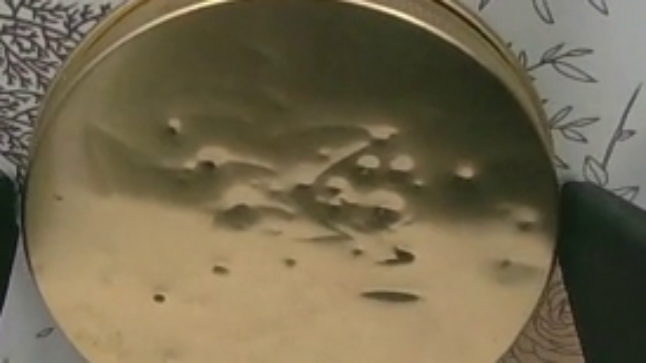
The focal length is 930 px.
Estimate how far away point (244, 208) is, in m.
0.14
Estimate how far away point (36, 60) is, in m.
0.14
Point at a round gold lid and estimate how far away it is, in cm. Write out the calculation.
Pixel: (293, 187)
Opposite edges: (27, 198), (555, 198)
Apparent size = 555 - 27 = 528 px
Real size ~ 8.0 cm
Depth = focal length * real size / apparent size = 930 * 8.0 / 528 = 14.1 cm
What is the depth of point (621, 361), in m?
0.12
